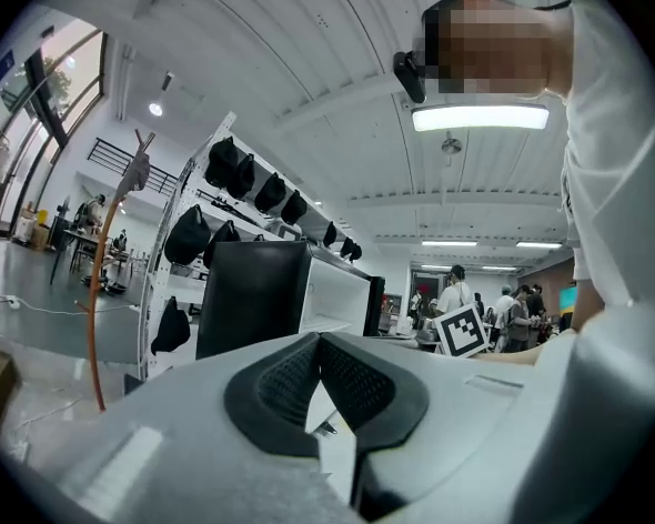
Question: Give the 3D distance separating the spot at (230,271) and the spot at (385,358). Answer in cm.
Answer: 37 cm

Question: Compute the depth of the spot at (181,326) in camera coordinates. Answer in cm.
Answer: 53 cm

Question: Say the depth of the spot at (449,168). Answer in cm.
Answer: 157 cm

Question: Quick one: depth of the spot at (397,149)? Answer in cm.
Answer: 171 cm

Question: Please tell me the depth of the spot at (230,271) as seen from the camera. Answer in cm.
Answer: 35 cm

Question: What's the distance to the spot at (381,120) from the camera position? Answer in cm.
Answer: 136 cm

